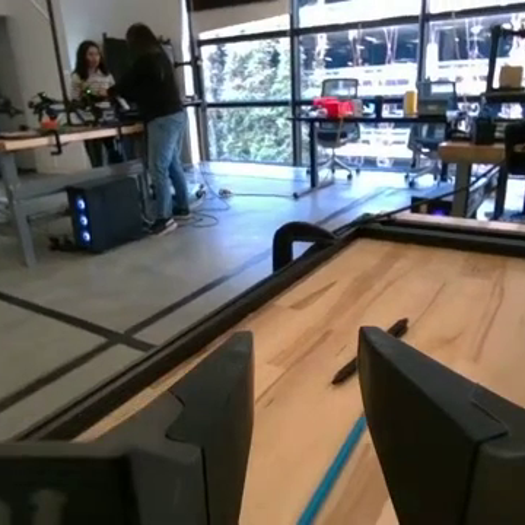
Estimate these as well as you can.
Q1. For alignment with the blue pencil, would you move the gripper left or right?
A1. Right

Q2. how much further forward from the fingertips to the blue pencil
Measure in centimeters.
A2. 15.7cm

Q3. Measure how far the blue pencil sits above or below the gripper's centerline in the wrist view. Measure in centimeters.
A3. Down: 18.3cm

